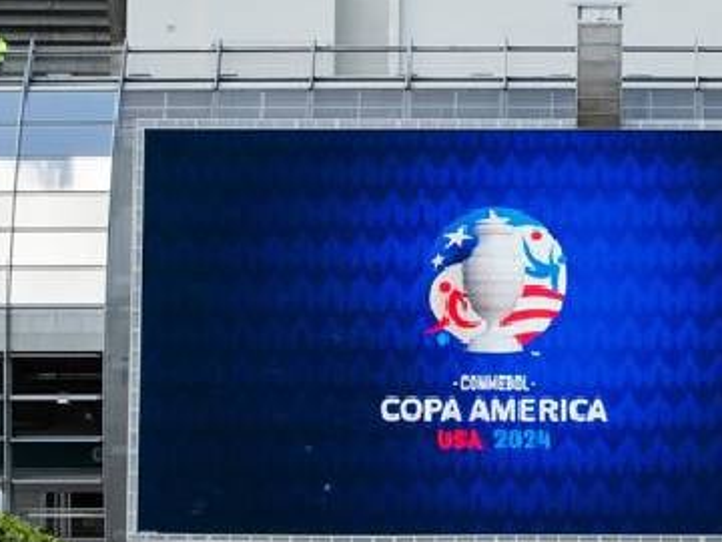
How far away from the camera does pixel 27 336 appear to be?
79.4m

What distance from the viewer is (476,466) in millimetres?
75141

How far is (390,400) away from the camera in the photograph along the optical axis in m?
75.5

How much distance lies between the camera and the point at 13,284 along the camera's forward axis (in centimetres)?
7981

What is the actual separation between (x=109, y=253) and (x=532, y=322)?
388 inches

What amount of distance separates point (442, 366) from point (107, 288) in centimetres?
819

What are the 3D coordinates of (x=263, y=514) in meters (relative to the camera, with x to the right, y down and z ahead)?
(-2.10, 5.28, 75.54)

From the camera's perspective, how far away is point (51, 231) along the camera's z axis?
3153 inches

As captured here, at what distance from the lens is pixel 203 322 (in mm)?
76271

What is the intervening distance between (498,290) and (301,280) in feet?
14.2

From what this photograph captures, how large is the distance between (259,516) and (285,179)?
7.38m

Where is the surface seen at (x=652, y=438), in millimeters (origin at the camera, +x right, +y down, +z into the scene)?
(6315, 3633, 74931)

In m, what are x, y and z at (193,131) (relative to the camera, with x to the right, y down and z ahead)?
(-3.68, -3.08, 76.74)

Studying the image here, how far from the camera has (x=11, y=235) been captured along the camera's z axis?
3158 inches

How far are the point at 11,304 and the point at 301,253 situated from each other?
7.66 meters

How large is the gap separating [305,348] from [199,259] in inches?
121

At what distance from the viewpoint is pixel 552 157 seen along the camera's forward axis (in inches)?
2979

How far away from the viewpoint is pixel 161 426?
76.0m
